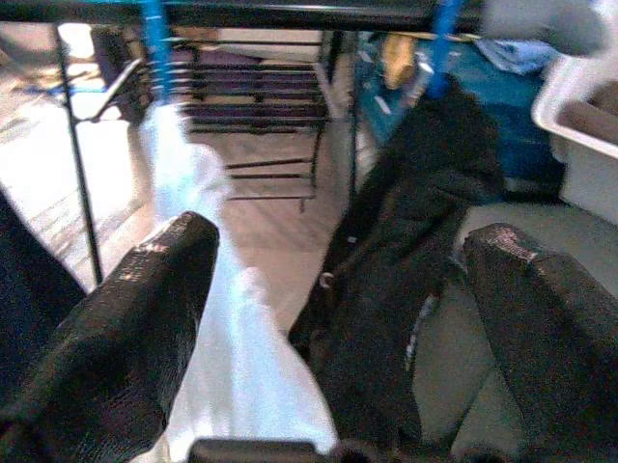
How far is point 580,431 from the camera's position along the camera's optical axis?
63mm

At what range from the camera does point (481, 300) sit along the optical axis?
3.75 inches

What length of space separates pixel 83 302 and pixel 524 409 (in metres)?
0.08

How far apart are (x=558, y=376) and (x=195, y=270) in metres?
0.07

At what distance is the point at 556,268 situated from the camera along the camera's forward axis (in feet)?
0.24

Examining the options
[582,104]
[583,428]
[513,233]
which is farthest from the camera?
[582,104]

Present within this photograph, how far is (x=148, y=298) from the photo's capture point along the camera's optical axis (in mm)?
65

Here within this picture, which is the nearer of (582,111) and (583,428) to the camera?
(583,428)

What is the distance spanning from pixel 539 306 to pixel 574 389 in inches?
0.58

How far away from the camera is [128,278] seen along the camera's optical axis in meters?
0.07

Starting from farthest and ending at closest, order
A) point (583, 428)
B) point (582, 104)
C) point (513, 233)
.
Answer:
point (582, 104)
point (513, 233)
point (583, 428)

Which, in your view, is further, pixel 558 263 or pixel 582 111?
pixel 582 111

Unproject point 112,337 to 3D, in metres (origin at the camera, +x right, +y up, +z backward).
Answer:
(-0.029, -0.016, -0.058)

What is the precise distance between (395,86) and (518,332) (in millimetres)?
763

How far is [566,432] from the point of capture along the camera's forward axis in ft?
0.21

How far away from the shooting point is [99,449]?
0.198 feet

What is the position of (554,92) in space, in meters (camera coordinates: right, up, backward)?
(0.312, 0.170, -0.497)

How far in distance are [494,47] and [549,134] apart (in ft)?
0.55

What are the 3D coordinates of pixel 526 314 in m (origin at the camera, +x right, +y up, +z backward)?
(0.043, -0.017, -0.077)

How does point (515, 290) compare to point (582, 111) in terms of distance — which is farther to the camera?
point (582, 111)

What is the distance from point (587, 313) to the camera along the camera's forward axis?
0.212 feet

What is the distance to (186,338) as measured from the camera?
8.1cm
